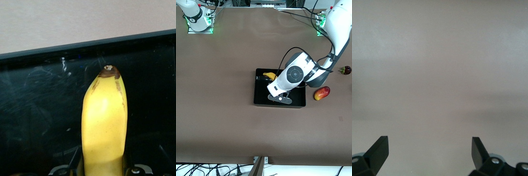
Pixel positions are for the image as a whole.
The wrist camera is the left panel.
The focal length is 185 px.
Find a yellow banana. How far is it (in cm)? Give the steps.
Location: (104, 119)
Endpoints: (81, 132), (126, 132)
Span in the image = 126 − 81 = 45 px
True span ≈ 3.5 cm
Depth = focal length × true span ÷ span in the image = 185 × 3.5 ÷ 45 = 14.4 cm
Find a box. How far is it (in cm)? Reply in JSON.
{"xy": [105, 42], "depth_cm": 13.3}
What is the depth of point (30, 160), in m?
0.259
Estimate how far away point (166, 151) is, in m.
0.296
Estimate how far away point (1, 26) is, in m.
0.217
